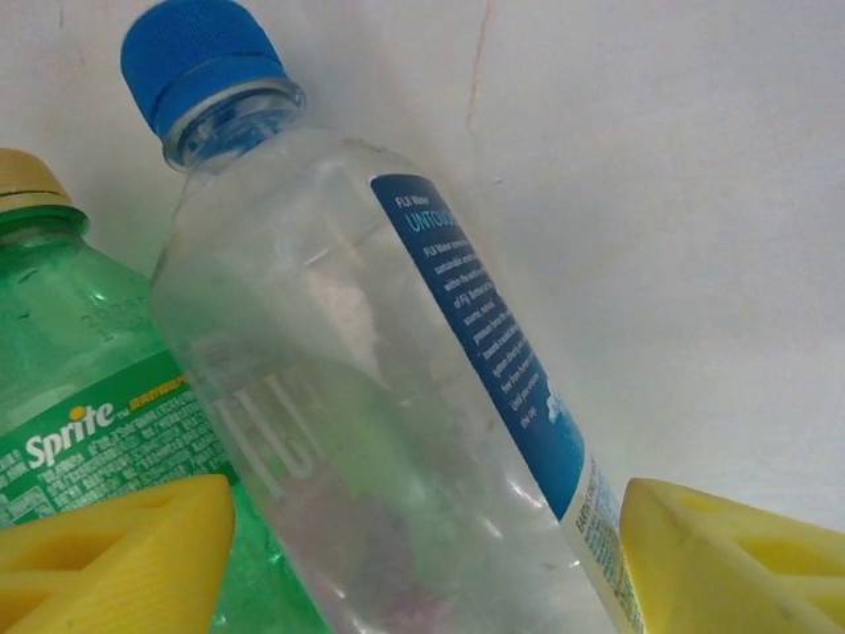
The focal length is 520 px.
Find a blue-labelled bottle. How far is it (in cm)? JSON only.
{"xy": [403, 441], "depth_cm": 8.3}
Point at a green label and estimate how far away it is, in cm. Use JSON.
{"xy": [134, 432], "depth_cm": 9.9}
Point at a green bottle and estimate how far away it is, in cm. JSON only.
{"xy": [103, 422], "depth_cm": 9.8}
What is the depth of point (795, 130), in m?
0.107
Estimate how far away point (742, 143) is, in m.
0.110
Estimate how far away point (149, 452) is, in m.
0.099
